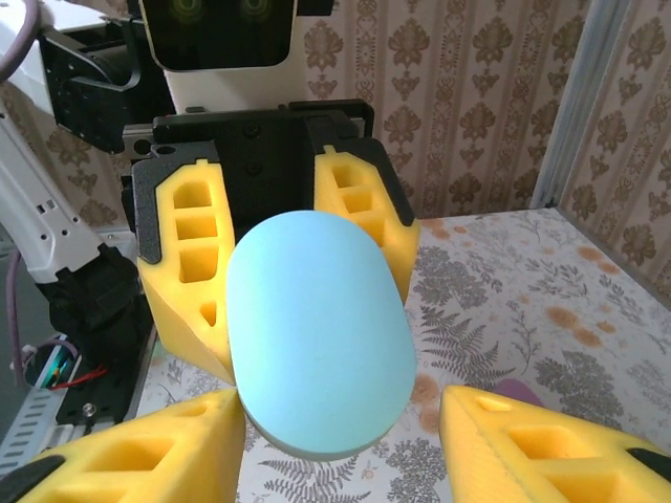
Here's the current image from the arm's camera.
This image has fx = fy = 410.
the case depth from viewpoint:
9 cm
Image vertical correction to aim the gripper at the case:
up
